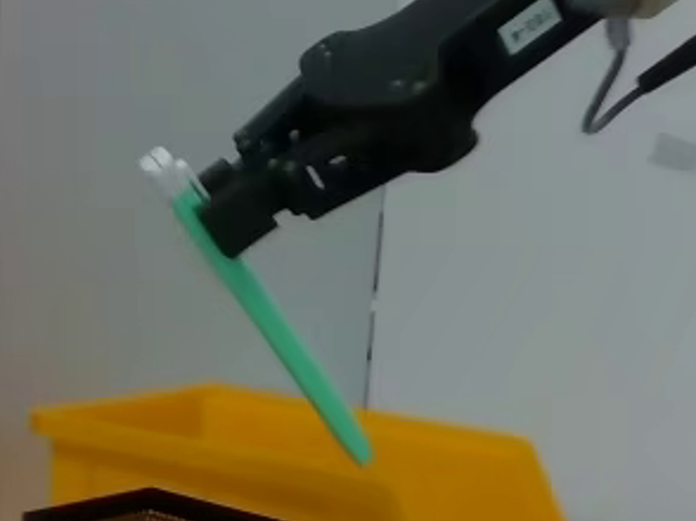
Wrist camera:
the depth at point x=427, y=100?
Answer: 0.433m
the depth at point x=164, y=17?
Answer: 0.780m
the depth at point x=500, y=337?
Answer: 1.000m
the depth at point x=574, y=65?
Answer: 0.977m
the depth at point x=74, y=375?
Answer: 0.736m
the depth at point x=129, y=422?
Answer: 0.678m
